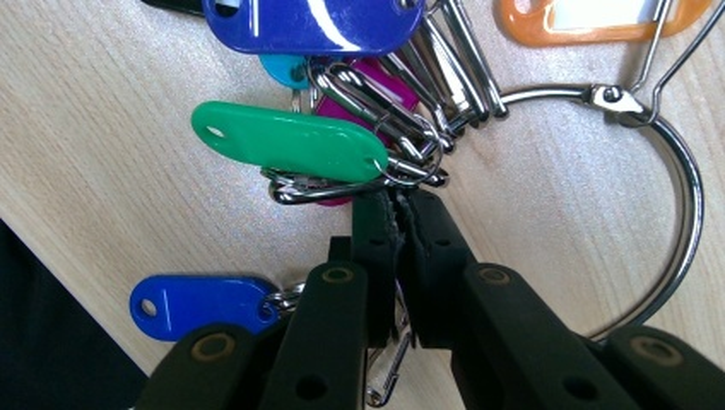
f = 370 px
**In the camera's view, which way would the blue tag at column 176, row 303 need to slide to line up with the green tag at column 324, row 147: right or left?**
Right

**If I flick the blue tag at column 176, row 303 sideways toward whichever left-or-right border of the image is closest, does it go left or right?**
Left

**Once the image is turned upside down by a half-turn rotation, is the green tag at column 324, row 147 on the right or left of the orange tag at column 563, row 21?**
Right

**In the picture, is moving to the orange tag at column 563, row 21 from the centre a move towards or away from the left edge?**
Away from

